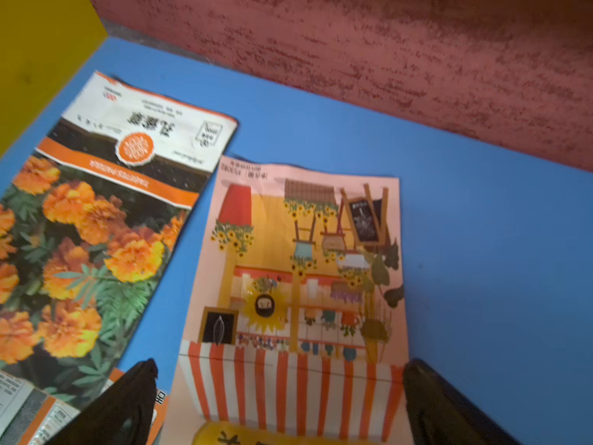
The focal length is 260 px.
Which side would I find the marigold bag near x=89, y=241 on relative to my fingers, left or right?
Left

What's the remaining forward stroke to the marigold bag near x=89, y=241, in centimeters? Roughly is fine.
About 7 centimeters

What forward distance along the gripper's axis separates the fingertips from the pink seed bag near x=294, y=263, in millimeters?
About 60 millimeters

